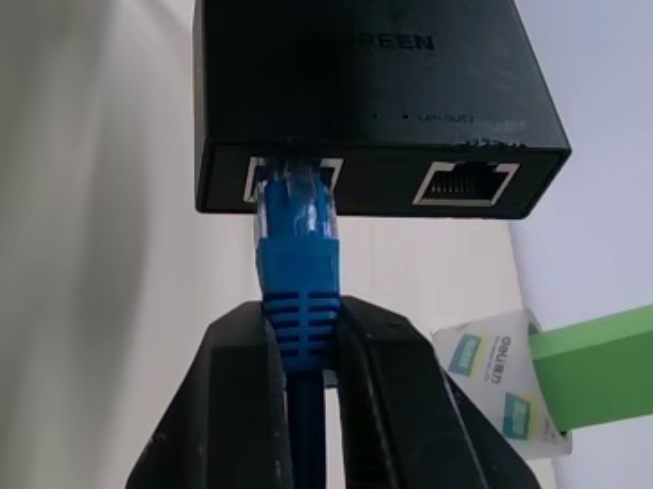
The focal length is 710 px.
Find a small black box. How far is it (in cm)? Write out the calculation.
Position in the image: (378, 69)
Edges: (197, 81), (548, 90)
Span in pixels = √((548 − 197)² + (90 − 81)²) = 351 px
Physical span ≈ 6.3 cm
Depth = focal length × physical span ÷ span in pixels = 710 × 6.3 ÷ 351 = 12.7 cm
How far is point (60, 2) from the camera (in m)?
0.233
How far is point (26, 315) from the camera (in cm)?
17.9
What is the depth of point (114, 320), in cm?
20.8
